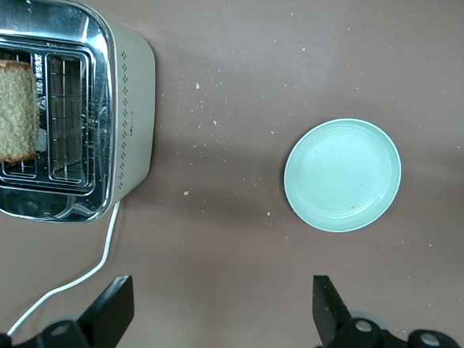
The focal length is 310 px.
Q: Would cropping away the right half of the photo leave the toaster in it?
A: Yes.
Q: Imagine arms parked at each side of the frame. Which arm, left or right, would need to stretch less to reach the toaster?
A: Left.
